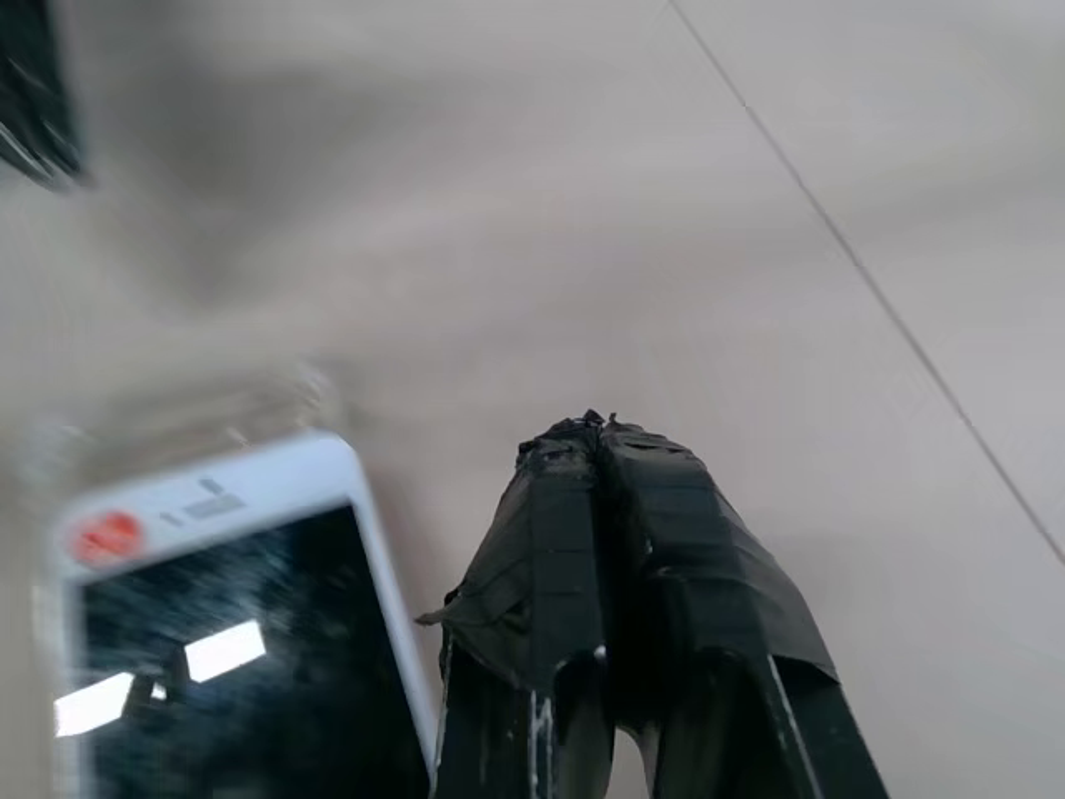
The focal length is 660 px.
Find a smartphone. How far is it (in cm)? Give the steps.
Position in the image: (235, 616)
Endpoints: (62, 616), (405, 616)
Apparent size = 405 - 62 = 343 px
Actual size ≈ 5.8 cm
Distance = focal length × actual size / apparent size = 660 × 5.8 / 343 = 11.2 cm
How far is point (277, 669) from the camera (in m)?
0.109
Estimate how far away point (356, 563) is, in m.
0.119
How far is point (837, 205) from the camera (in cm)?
18.3
